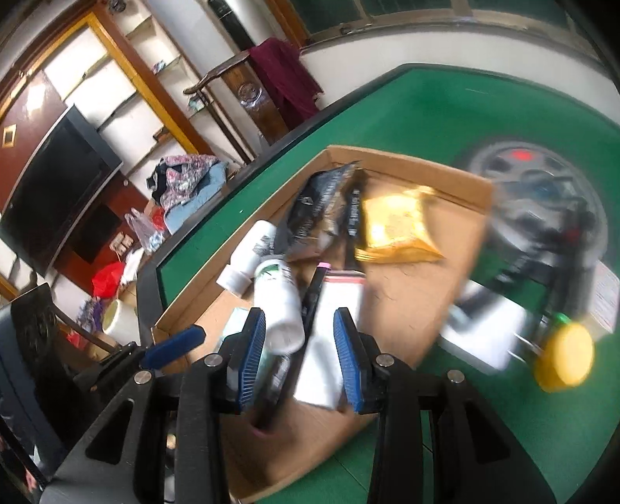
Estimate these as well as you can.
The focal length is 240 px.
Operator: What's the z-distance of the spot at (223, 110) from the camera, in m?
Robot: 1.489 m or so.
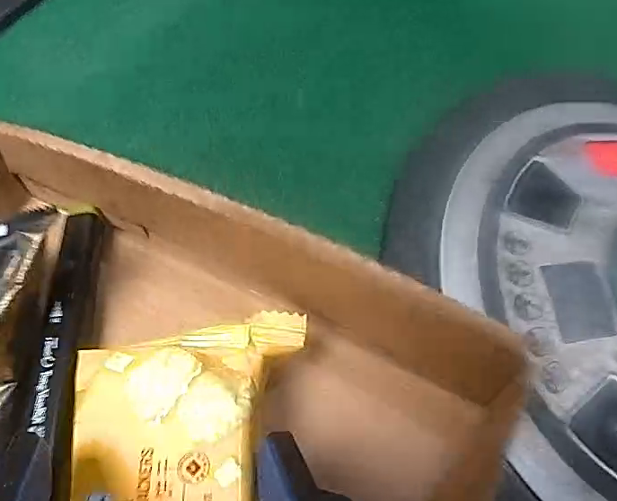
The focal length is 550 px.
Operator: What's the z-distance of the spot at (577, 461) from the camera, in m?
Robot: 0.137 m or so.
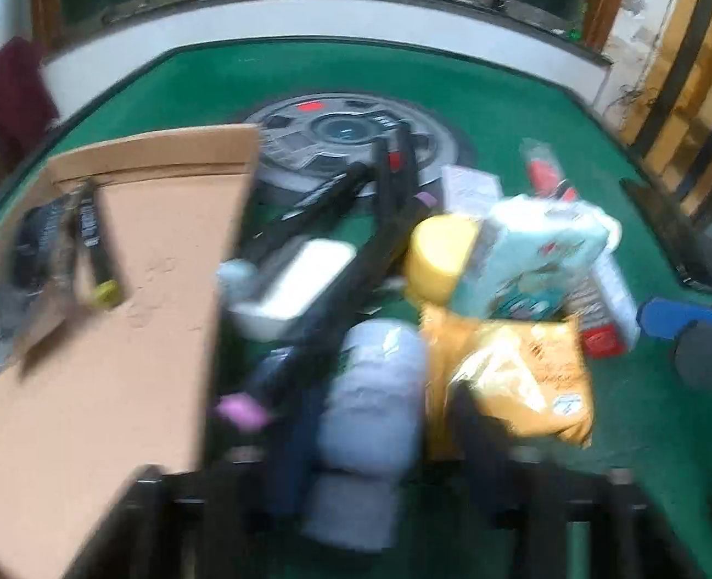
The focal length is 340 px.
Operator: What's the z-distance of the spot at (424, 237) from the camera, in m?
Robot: 0.152 m or so.
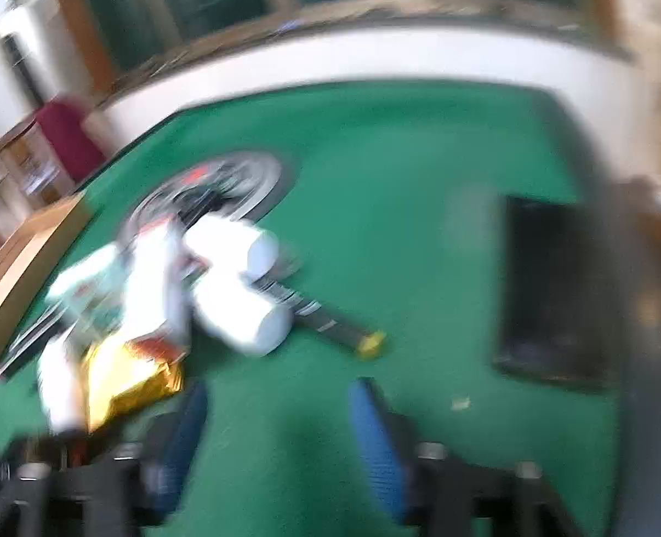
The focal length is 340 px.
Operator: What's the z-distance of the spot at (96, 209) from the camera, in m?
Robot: 0.434 m or so.
